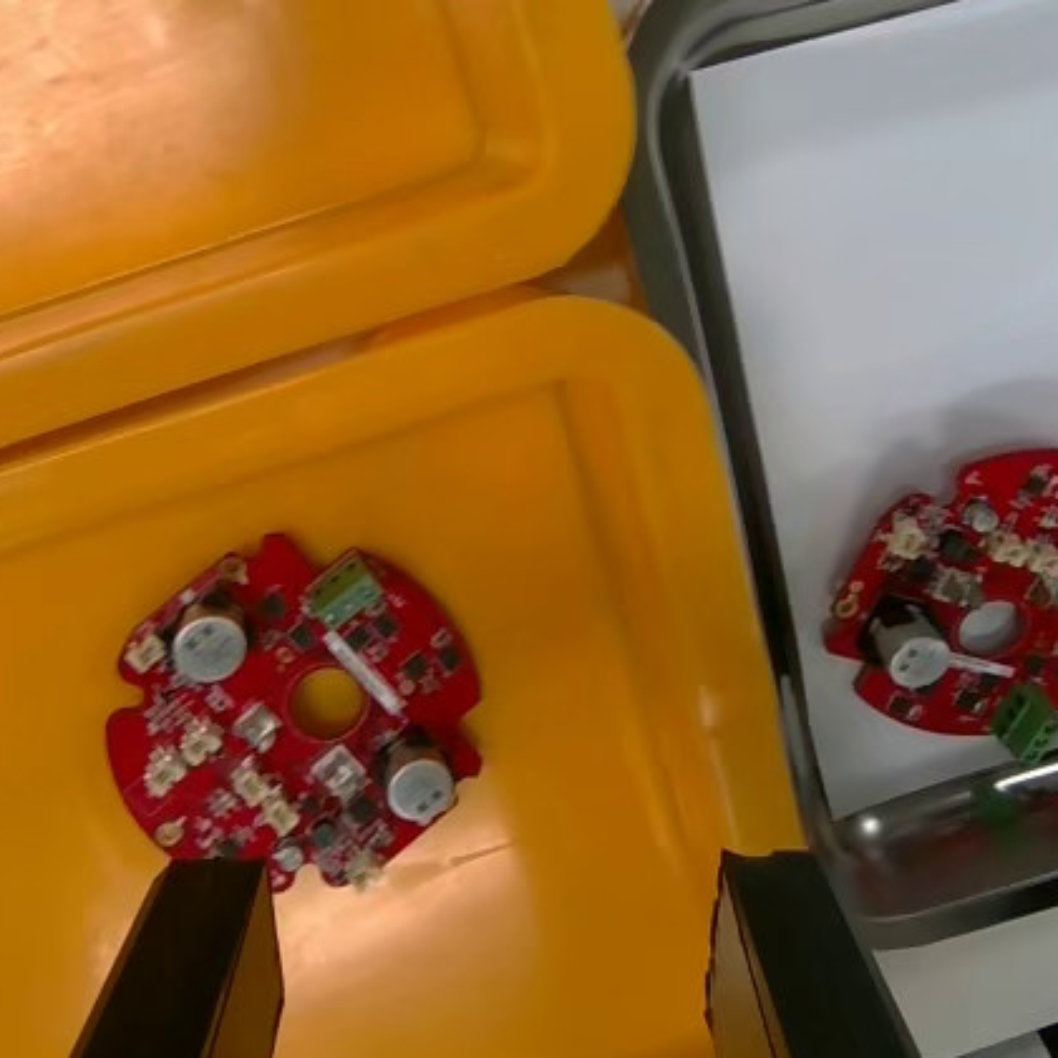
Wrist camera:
Question: In standard image coordinates, is the x value of the circuit board near 212,741 greater than half the image width?
Answer: No.

Question: Which side of the image centre is crowded by the circuit board near 212,741, right or left?
Answer: Left.

